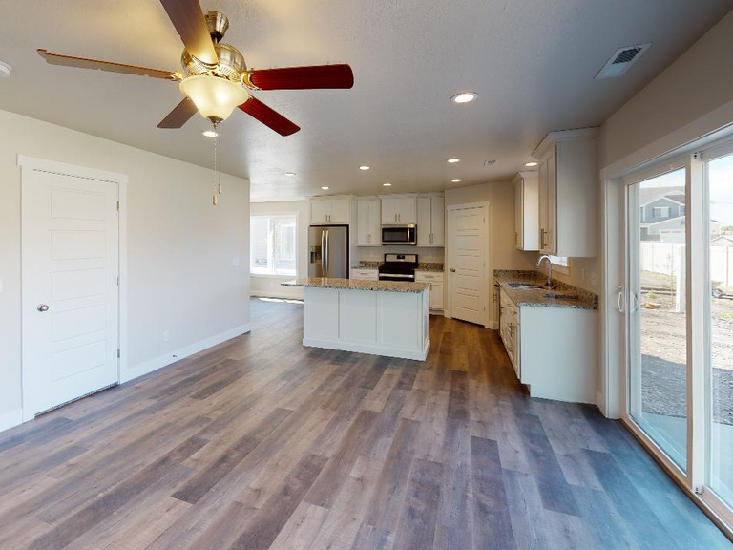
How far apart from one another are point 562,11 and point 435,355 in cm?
381

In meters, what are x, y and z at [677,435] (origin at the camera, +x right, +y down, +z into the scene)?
(1.95, 1.03, 2.61)

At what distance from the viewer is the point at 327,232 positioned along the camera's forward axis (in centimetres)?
770

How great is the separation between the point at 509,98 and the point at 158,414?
3.62m

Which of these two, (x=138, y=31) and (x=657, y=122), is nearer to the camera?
(x=138, y=31)

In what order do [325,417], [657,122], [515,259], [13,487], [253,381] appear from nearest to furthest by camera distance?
[13,487] < [657,122] < [325,417] < [253,381] < [515,259]

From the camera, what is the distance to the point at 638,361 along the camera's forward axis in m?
3.09

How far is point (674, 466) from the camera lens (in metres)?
2.47

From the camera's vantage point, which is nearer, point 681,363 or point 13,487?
point 13,487

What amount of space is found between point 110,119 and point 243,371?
2720 mm

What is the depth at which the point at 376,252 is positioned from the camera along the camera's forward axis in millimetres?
8106

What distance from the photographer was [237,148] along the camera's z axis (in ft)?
12.2

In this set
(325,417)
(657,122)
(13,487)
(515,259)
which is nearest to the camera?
(13,487)

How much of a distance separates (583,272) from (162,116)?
13.3 feet

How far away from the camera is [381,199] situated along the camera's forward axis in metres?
7.55

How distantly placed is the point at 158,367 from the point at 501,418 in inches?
141

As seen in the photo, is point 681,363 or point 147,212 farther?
point 147,212

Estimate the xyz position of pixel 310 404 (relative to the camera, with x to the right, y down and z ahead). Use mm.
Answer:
(-520, 1156, 3272)

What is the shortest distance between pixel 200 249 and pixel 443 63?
12.2ft

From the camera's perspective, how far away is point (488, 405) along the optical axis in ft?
11.2

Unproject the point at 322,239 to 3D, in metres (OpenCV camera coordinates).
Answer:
(-0.99, -0.75, 7.75)

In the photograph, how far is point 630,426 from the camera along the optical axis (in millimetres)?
3054

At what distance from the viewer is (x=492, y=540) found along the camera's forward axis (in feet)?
6.08
